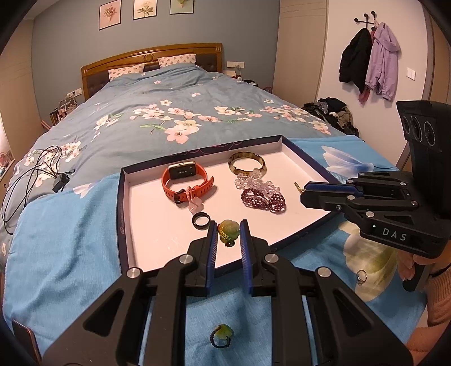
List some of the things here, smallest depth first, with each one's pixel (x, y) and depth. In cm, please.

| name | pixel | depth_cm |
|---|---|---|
| silver ring | [361, 275] | 14.1 |
| white shallow box | [153, 230] | 18.7 |
| dark red beaded bracelet | [251, 197] | 22.7 |
| orange smartwatch | [185, 169] | 25.1 |
| brown bangle bracelet | [263, 170] | 27.2 |
| floral pillow | [113, 73] | 133.2 |
| floral pillow | [163, 62] | 149.1 |

